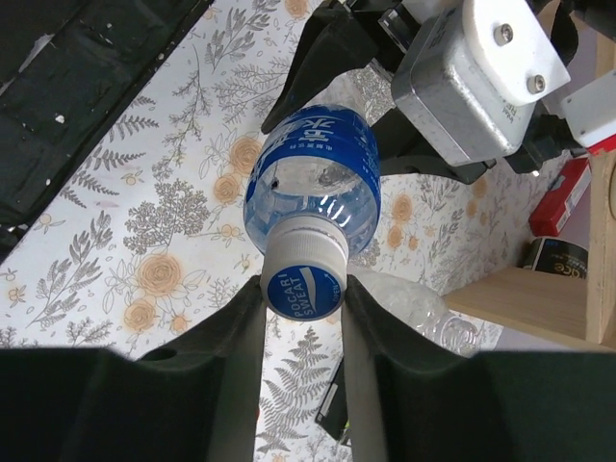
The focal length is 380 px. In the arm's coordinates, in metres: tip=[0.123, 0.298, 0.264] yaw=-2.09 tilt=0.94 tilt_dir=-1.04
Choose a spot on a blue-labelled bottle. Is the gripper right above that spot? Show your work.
Blue-labelled bottle: at (313, 192)
Where the gripper would land: (159, 235)
Offset right in the image ≈ 0.006 m
Offset up in the image ≈ 0.036 m
Image right, in the arm's axes = (cos(yaw), sin(yaw)) = (cos(-2.09), sin(-2.09)) = (-0.496, -0.868)
Image up, in the arm's axes = (-sin(yaw), cos(yaw)) = (0.868, -0.496)
Move = offset right · image right + offset up · image up = 0.006 · (-0.496, -0.868) + 0.036 · (0.868, -0.496) = (0.028, -0.023) m
Goal = tip + move = (0.123, 0.298) + (0.028, -0.023) = (0.151, 0.275) m
Length of the move = √(0.028² + (-0.023)²) = 0.036 m
Lined up (within 0.02 m)? 0.036 ≥ 0.02, so no
